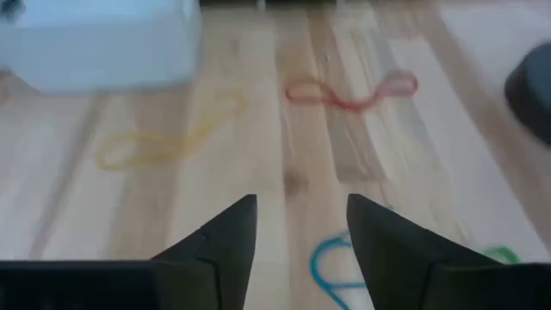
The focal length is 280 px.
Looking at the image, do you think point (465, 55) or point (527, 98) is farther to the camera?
point (465, 55)

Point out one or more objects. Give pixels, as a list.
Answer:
- yellow band [164,138]
- blue-grey band [331,267]
- red band [351,106]

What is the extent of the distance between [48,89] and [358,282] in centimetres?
34.8

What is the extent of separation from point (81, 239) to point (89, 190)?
0.137 ft

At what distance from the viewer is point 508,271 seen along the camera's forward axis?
0.135 feet

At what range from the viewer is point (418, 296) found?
62 mm

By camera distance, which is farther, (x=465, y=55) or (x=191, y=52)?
(x=465, y=55)

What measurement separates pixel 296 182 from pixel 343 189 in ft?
0.124

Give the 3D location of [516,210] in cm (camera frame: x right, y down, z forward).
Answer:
(17.7, 3.9, 20.4)

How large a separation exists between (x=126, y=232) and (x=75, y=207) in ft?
0.170

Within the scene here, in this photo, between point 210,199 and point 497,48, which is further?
point 497,48

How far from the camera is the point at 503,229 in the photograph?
19.6 cm

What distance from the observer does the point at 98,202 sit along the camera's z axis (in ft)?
0.729

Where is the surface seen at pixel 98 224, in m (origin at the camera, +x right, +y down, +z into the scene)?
(-0.136, 0.051, 0.212)

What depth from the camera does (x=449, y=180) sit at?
0.723ft

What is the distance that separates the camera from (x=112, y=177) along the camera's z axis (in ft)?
0.772

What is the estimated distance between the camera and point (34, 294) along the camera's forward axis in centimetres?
3.6

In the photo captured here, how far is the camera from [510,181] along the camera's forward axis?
0.218 metres
